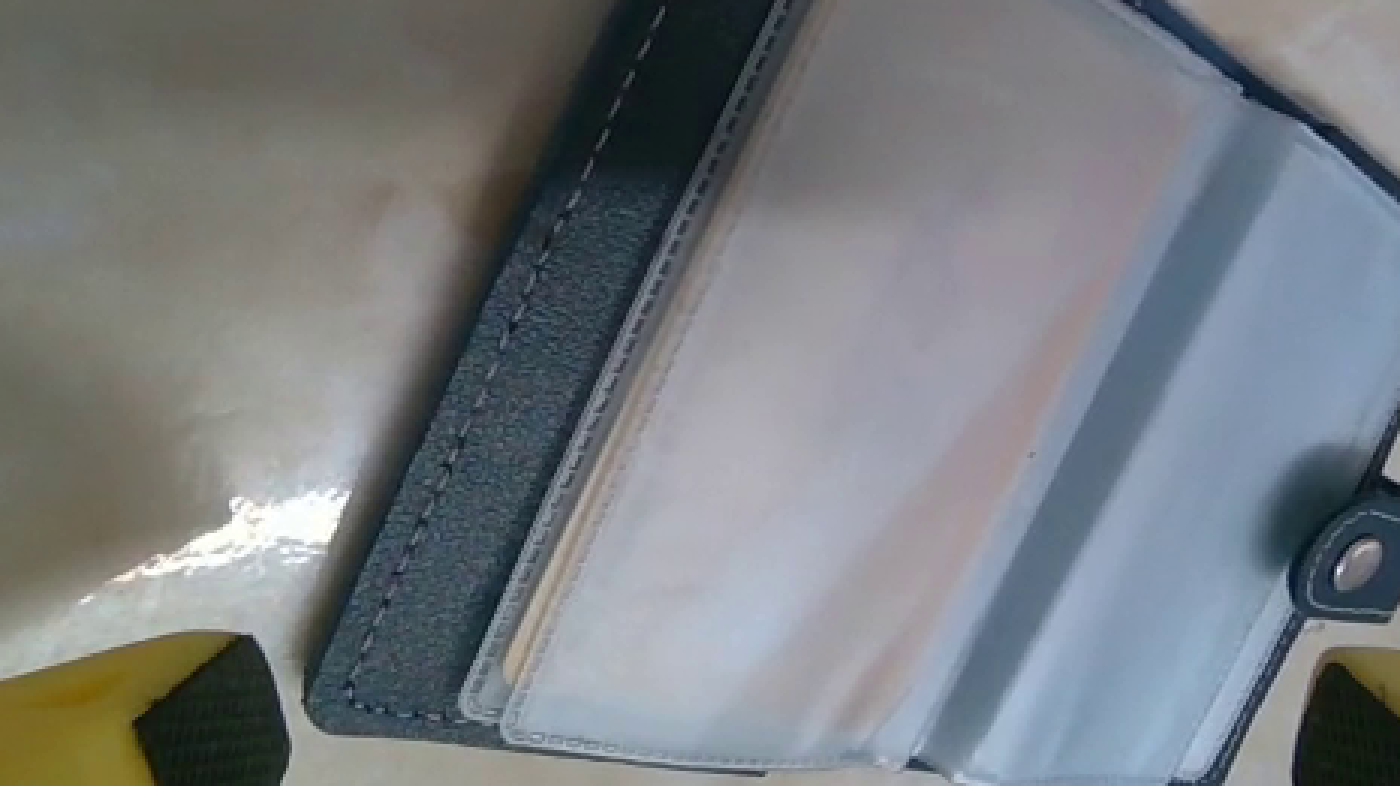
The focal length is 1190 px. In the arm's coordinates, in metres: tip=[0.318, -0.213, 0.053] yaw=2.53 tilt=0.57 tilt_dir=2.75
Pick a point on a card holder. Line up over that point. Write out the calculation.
Card holder: at (558, 564)
Spot straight below the gripper: (620, 520)
Gap right in the picture ≈ -0.006 m
Gap up in the picture ≈ -0.003 m
Picture right, in the arm's axes = (cos(yaw), sin(yaw)) = (cos(2.53), sin(2.53)) = (-0.819, 0.574)
Picture up, in the arm's axes = (-sin(yaw), cos(yaw)) = (-0.574, -0.819)
Move = gap right × picture right + gap up × picture up = -0.006 × (-0.819, 0.574) + (-0.003) × (-0.574, -0.819) = (0.007, -0.001) m
New position = tip + move = (0.318, -0.213) + (0.007, -0.001) = (0.325, -0.214) m
Length of the move = √(0.007² + (-0.001)²) = 0.007 m
Lined up before moving (within 0.02 m)? 0.007 < 0.02, so yes
